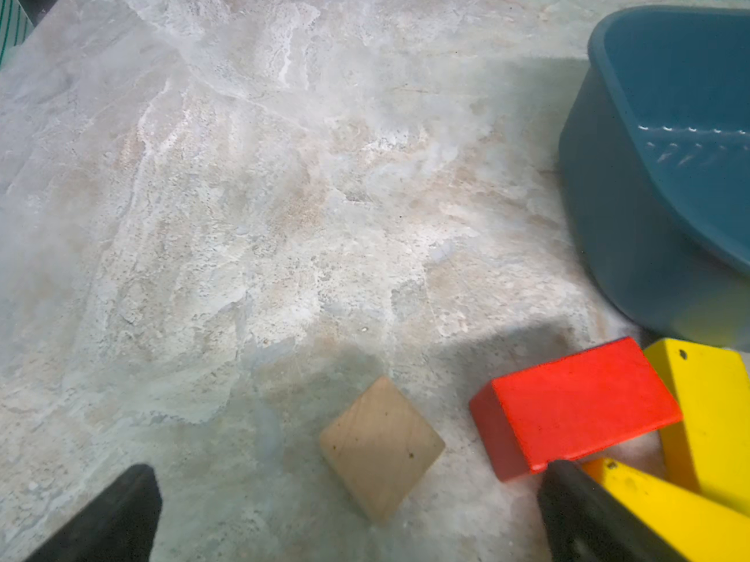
### Starting at the red block near (577,404) in the picture, which horizontal direction leads away from the plain wooden cube near (381,447), right or left?
1) left 2) right
2

### Which side of centre would the yellow bar appear on in a copy of this photo wrongly mirrored left-to-right twice, left or right?
1) right 2) left
1

### Suppose the frame were flipped horizontally; would the red block near (577,404) then be rightward of the yellow bar?
1) yes 2) no
1

### If rows were numbered upward starting from the bottom edge, which of the red block near (577,404) or the yellow bar would be in a higher-numbered row?
1) the yellow bar 2) the red block
2

